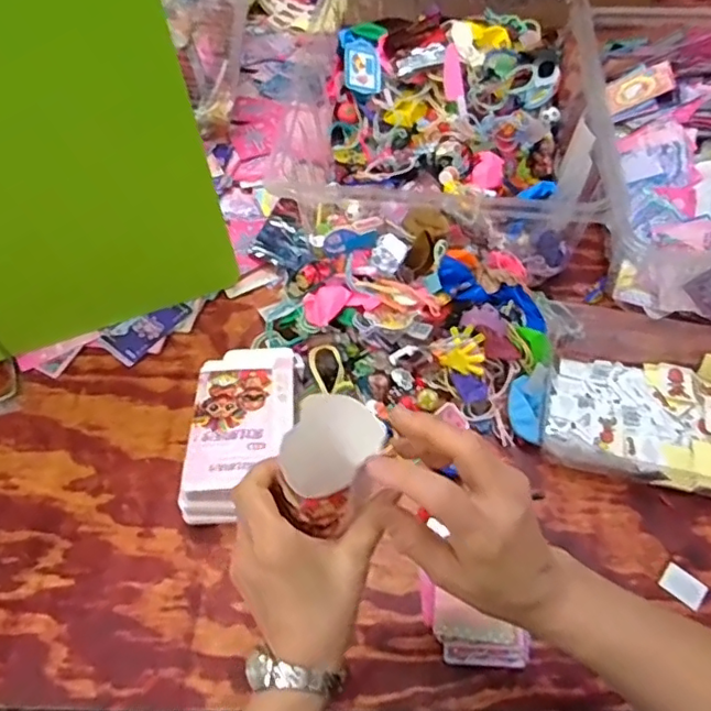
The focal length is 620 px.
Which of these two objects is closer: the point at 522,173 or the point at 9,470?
the point at 9,470

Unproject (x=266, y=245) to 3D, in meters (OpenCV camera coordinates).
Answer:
(-0.104, -0.129, 0.724)

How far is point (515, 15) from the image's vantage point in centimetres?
81.4

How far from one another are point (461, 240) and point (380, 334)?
5.62 inches

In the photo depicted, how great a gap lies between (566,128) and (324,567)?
58.4 cm

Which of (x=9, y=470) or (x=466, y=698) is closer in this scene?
(x=466, y=698)

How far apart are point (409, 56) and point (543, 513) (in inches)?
21.64

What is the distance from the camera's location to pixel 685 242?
25.73 inches

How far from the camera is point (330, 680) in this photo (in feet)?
1.211

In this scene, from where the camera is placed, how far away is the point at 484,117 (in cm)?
73.7

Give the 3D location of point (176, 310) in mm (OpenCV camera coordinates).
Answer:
(-200, -51, 695)

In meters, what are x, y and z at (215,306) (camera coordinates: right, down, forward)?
(-0.159, -0.056, 0.701)

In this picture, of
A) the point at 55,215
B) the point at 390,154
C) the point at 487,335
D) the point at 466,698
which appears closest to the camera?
the point at 466,698

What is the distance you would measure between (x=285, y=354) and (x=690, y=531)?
1.294 feet

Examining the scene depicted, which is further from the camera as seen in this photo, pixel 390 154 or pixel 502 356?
pixel 390 154

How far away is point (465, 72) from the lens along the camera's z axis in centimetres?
74.3

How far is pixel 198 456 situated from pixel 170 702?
18.9 centimetres

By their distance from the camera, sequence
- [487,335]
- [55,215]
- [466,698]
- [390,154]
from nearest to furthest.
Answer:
[466,698]
[487,335]
[390,154]
[55,215]

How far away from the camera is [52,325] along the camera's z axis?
915mm

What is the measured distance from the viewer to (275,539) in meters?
0.368

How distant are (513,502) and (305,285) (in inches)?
14.57

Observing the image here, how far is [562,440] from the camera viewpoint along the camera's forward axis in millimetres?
561

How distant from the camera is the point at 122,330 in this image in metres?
0.681
